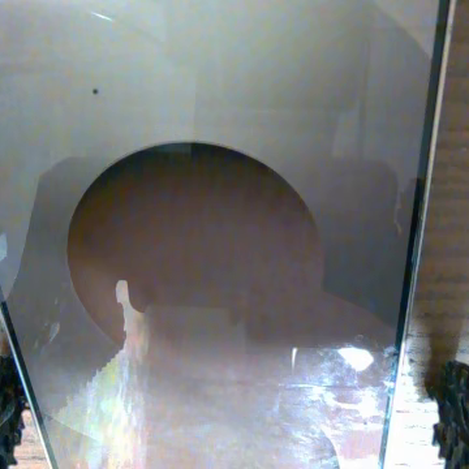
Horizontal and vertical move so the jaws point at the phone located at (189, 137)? Left: 0.8 cm, up: 5.6 cm
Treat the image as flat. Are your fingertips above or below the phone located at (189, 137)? Below
